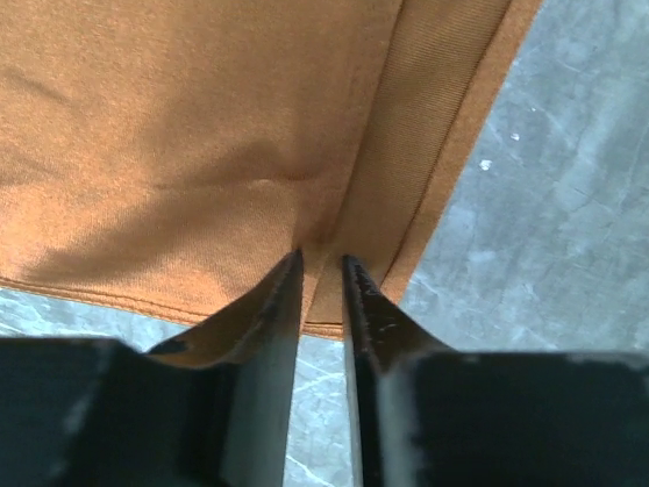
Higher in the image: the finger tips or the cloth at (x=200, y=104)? the cloth at (x=200, y=104)
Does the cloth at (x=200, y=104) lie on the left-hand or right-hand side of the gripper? left
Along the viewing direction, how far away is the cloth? about 4.9 in
